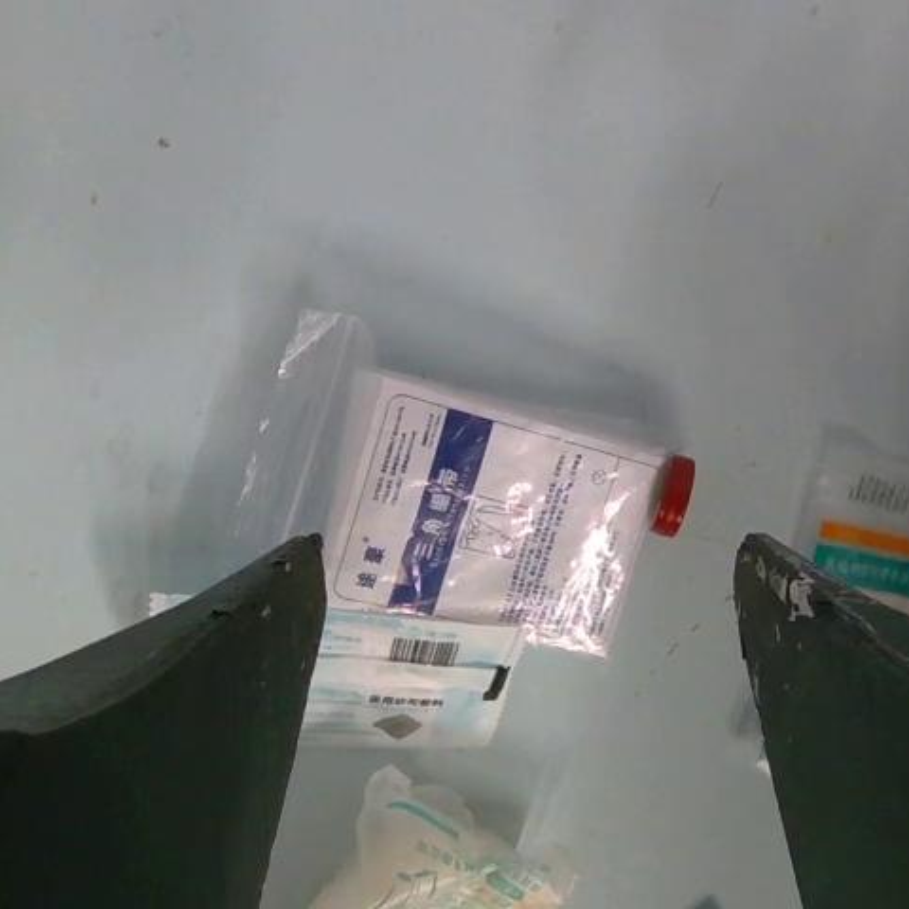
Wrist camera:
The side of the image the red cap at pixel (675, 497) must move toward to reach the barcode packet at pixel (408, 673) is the left.
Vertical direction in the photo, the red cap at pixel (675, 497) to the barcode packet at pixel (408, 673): down.
